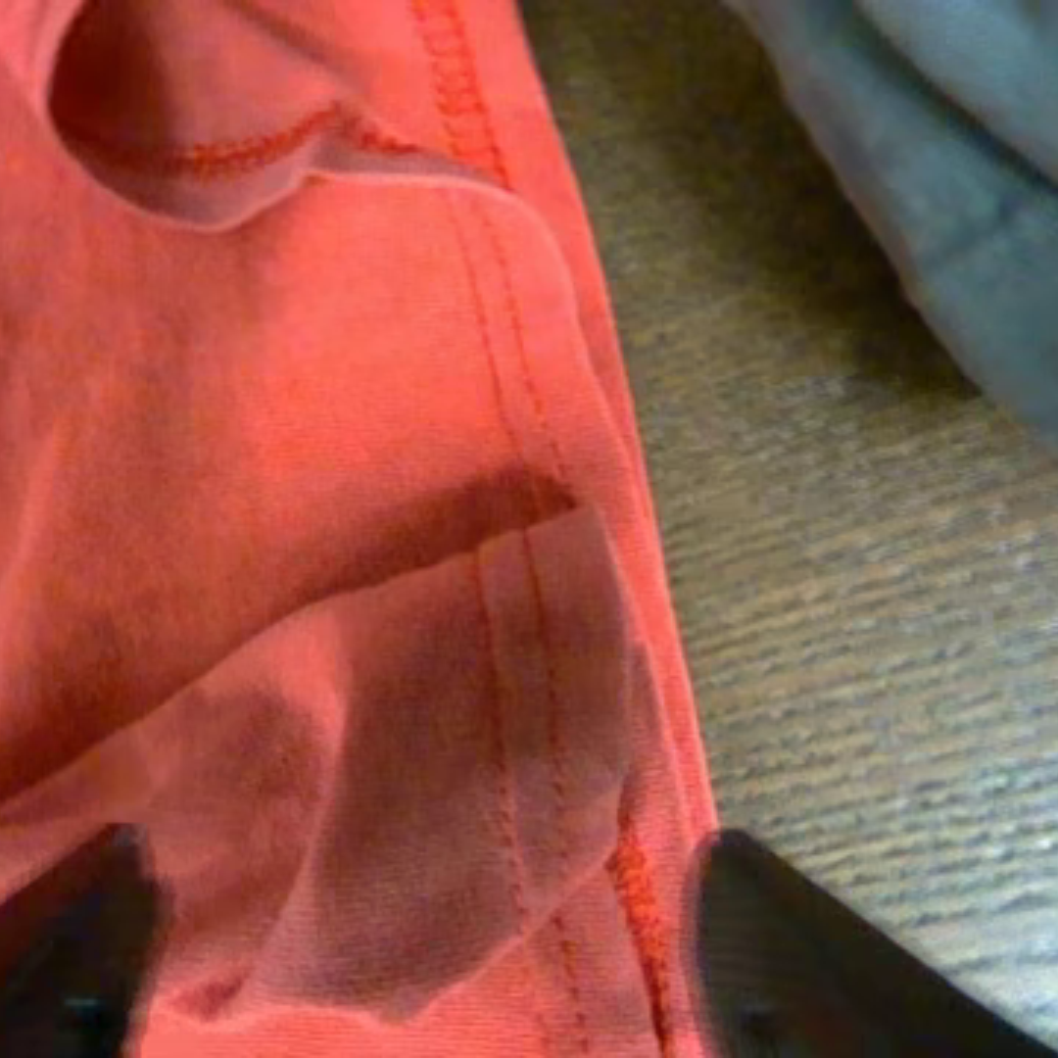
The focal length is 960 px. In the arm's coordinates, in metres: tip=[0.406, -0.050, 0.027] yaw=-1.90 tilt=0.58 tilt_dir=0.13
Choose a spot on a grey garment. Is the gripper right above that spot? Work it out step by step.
Grey garment: at (1047, 180)
Spot straight below the gripper: (453, 843)
Error right in the image: about 0.052 m
Error up in the image: about 0.058 m
Image right, in the arm's axes = (cos(yaw), sin(yaw)) = (cos(-1.90), sin(-1.90)) = (-0.323, -0.946)
Image up, in the arm's axes = (-sin(yaw), cos(yaw)) = (0.946, -0.323)
Move = error right * image right + error up * image up = 0.052 * (-0.323, -0.946) + 0.058 * (0.946, -0.323) = (0.038, -0.068) m
Target = tip + move = (0.406, -0.050) + (0.038, -0.068) = (0.444, -0.118) m
Length of the move = sqrt(0.038^2 + (-0.068)^2) = 0.078 m
Lined up (within 0.02 m)? 0.078 >= 0.02, so no
